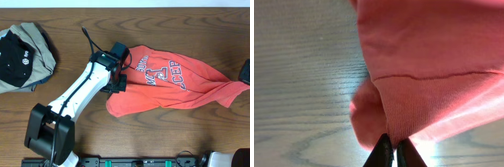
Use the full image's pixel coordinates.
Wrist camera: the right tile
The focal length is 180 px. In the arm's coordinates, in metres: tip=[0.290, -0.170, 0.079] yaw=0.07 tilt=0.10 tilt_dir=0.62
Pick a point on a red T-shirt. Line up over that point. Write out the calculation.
Red T-shirt: at (453, 62)
Spot straight below the gripper: (385, 78)
Error right in the picture: about 0.062 m
Error up in the picture: about 0.019 m
Picture right, in the arm's axes = (cos(yaw), sin(yaw)) = (cos(0.07), sin(0.07)) = (0.998, 0.070)
Picture up, in the arm's axes = (-sin(yaw), cos(yaw)) = (-0.070, 0.998)
Move = error right * picture right + error up * picture up = 0.062 * (0.998, 0.070) + 0.019 * (-0.070, 0.998) = (0.061, 0.023) m
New position = tip + move = (0.290, -0.170) + (0.061, 0.023) = (0.351, -0.147) m
Length of the move = sqrt(0.061^2 + 0.023^2) = 0.065 m
Already lined up (within 0.02 m)? 0.065 >= 0.02, so no
